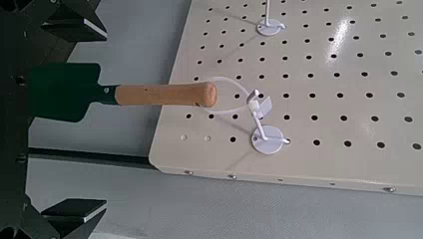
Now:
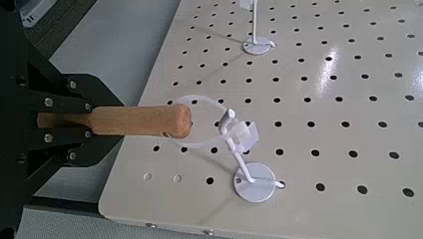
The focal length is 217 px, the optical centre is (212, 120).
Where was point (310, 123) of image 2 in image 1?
[312, 95]
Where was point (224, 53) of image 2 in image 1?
[241, 34]
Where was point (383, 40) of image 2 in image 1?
[380, 21]
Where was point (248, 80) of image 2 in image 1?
[262, 58]
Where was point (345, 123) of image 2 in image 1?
[340, 95]
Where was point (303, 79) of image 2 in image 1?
[308, 57]
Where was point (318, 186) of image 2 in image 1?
[315, 142]
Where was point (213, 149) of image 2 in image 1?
[235, 116]
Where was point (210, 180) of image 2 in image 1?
[233, 139]
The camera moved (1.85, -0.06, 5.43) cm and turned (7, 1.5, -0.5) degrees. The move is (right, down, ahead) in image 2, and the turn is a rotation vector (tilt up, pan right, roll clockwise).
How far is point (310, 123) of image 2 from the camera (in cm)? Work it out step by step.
In image 1: (312, 95)
Lens distortion: small
Corrected for the turn = (312, 95) rotated by (-7, -1.5, 0.5) degrees = (305, 123)
Disparity in x = 305 - 310 = -5 px, too small to triangulate
Depth ≈ 19.7 cm
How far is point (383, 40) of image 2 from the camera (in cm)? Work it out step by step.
In image 1: (380, 21)
Lens distortion: small
Corrected for the turn = (380, 21) rotated by (-7, -1.5, 0.5) degrees = (365, 54)
Disparity in x = 365 - 383 = -18 px
Pixels from centre = 365 - 212 = 153 px
Depth = (focal length × move right - pixels from centre × move ahead) / disparity = (217 × 1.85 - 153 × 5.43) / (-18) = (401.45 - 830.79) / (-18) = -429.34 / (-18) = 23.9 cm
